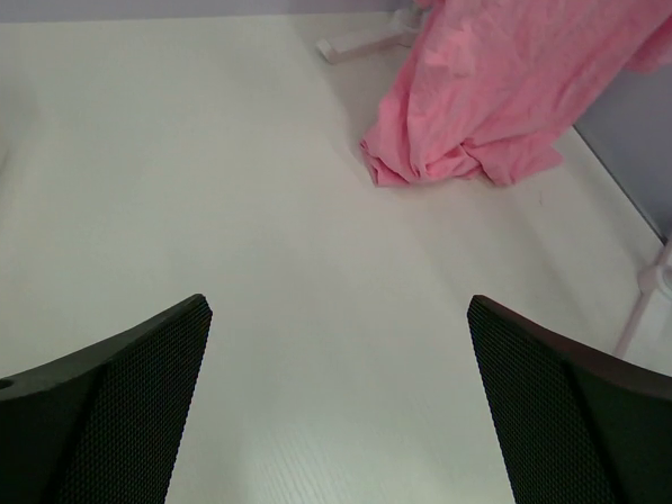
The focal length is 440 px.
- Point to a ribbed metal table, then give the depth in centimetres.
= No ribbed metal table in view.
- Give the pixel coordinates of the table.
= (462, 231)
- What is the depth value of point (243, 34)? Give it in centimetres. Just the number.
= 61.1
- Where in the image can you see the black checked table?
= Black checked table not found.
